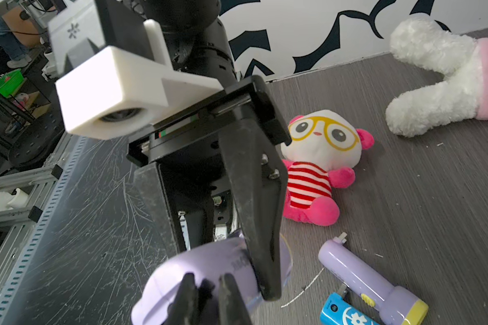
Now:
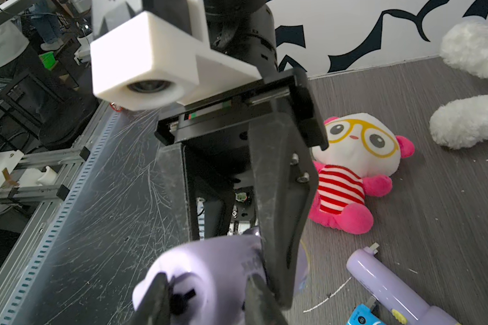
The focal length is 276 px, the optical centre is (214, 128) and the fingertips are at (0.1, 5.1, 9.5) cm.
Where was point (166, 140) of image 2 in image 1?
[140, 162]
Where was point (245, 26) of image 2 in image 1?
[201, 40]
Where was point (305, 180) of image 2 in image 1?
[276, 176]
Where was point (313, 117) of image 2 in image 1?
[274, 118]
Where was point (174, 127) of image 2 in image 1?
[146, 147]
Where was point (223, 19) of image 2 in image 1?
[178, 37]
